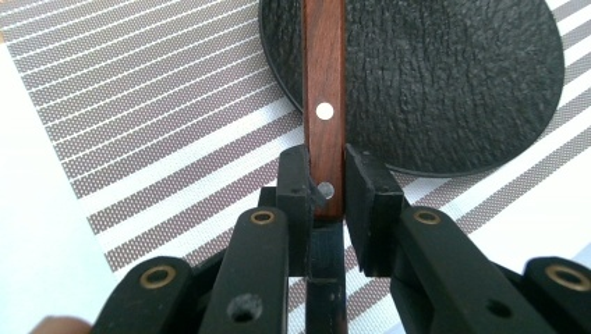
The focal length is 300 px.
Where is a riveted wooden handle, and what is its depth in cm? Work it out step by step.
Pixel: (318, 135)
Edges: (304, 109), (344, 109)
Span in pixels = 344 - 304 = 40 px
Physical span ≈ 1.3 cm
Distance = focal length × physical span / span in pixels = 300 × 1.3 / 40 = 9.8 cm
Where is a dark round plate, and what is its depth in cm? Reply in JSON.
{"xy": [456, 61], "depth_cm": 20.9}
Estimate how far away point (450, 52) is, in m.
0.211
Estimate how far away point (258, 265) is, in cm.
5.7
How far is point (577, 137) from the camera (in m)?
0.217
